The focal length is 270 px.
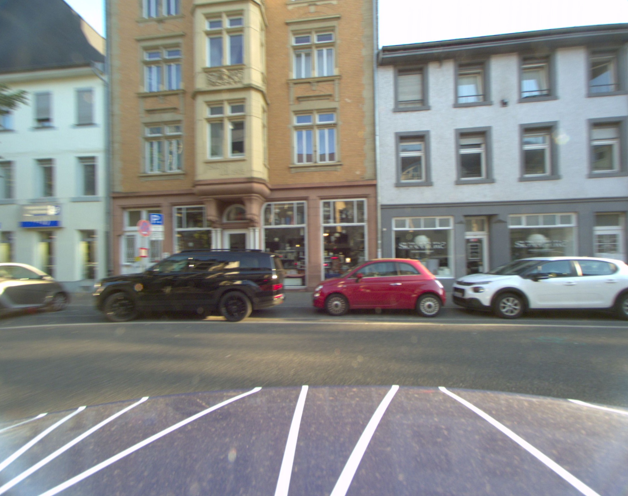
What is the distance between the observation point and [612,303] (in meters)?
6.20

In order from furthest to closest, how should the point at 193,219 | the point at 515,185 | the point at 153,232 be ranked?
the point at 193,219 > the point at 515,185 > the point at 153,232

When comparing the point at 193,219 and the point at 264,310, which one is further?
the point at 193,219

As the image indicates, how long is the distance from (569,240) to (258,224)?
12.3m

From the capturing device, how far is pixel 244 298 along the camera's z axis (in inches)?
242

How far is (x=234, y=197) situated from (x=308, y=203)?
9.77ft

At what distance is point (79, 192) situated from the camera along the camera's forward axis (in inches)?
481

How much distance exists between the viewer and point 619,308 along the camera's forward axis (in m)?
6.16

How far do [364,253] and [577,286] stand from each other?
23.8ft

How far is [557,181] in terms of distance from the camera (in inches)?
412

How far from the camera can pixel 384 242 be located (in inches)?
428

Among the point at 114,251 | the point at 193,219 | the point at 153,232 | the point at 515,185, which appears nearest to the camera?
the point at 153,232

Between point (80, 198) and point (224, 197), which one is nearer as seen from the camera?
point (224, 197)

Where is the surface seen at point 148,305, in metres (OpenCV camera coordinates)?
(-3.93, 1.37, 6.17)

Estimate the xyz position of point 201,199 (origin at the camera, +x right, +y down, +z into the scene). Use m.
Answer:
(-4.41, -1.88, 10.36)

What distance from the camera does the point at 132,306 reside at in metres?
6.15

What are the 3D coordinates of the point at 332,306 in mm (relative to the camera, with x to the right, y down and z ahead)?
(476, 1516, 6869)

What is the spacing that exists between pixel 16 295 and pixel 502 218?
1592 cm

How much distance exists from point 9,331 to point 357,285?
8554 mm

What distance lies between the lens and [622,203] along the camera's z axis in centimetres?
1026

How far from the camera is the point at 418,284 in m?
6.78

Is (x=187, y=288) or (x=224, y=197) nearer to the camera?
(x=187, y=288)

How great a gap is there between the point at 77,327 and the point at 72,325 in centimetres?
29
